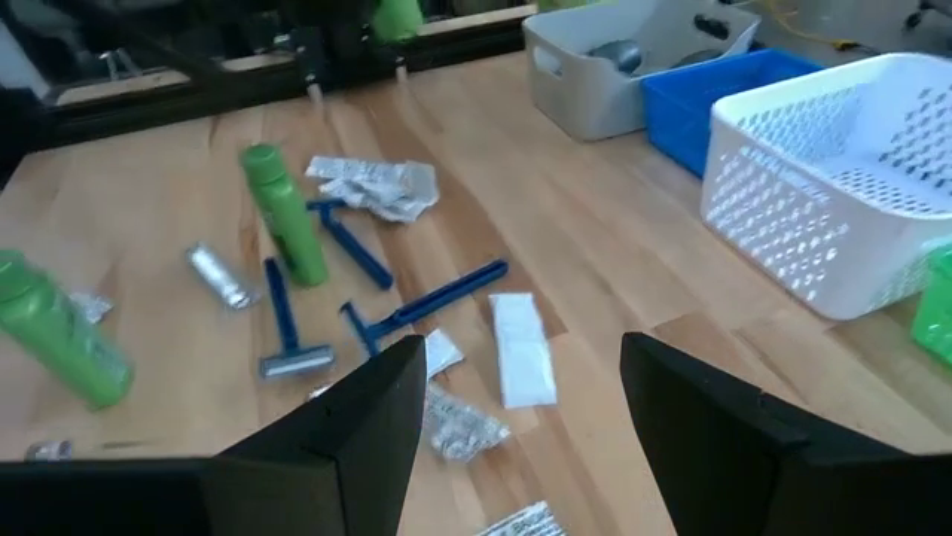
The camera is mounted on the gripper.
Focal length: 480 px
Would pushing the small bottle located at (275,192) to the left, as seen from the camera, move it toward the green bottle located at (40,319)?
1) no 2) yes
2
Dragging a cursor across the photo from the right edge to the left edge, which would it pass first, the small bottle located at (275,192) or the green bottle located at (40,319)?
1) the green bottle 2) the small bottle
2
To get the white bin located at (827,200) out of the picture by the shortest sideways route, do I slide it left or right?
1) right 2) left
1
